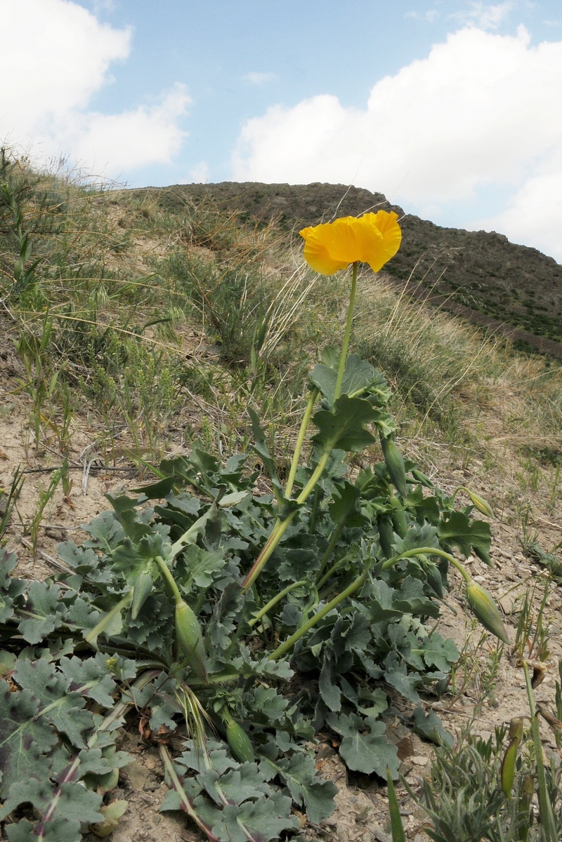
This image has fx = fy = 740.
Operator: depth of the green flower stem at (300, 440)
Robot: 45.5cm.
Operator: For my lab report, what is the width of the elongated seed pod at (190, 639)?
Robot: 1.3cm.
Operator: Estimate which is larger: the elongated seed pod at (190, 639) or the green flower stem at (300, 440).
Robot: The green flower stem.
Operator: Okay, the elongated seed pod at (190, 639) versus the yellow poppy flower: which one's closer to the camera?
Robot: The elongated seed pod.
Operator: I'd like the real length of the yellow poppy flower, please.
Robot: 5.9cm.
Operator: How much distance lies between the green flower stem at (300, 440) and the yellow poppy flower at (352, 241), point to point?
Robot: 12.3cm.
